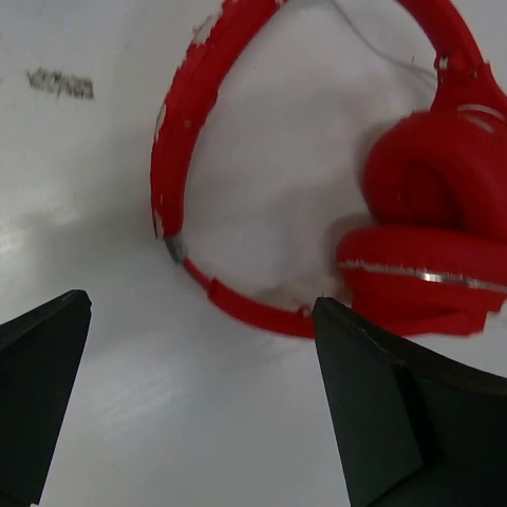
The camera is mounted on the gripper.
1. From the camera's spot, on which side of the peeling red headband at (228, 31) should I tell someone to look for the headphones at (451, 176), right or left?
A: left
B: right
B
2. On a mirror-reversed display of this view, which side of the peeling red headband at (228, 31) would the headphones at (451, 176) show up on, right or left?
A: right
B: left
B
